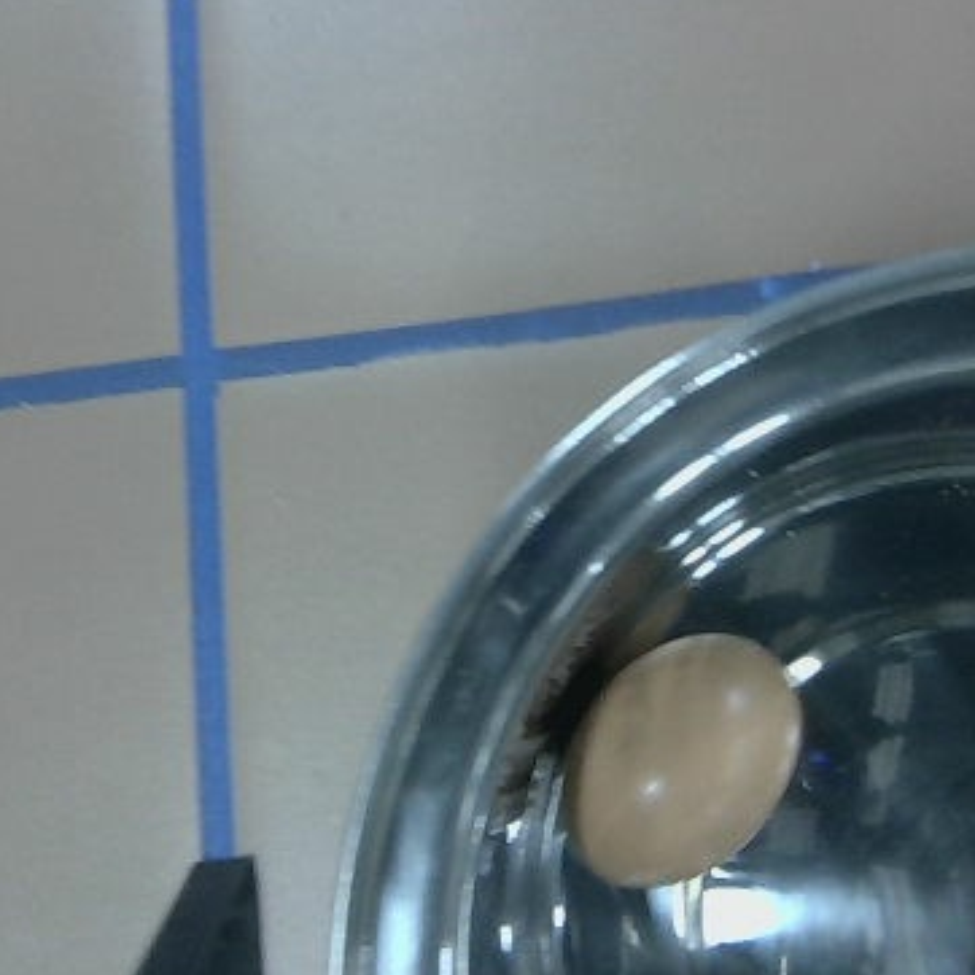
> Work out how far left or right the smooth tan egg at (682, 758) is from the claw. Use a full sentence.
The left/right gap between the gripper fingers and the smooth tan egg at (682, 758) measures 24 mm right.
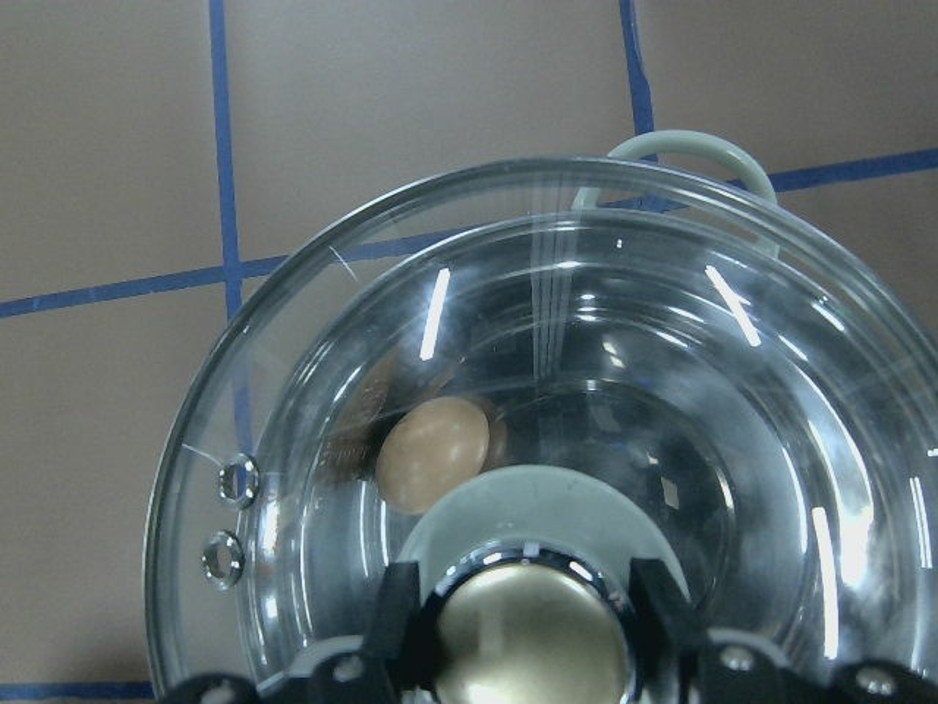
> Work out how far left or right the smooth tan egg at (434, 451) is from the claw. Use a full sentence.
The left/right gap between the gripper fingers and the smooth tan egg at (434, 451) measures 28 mm left.
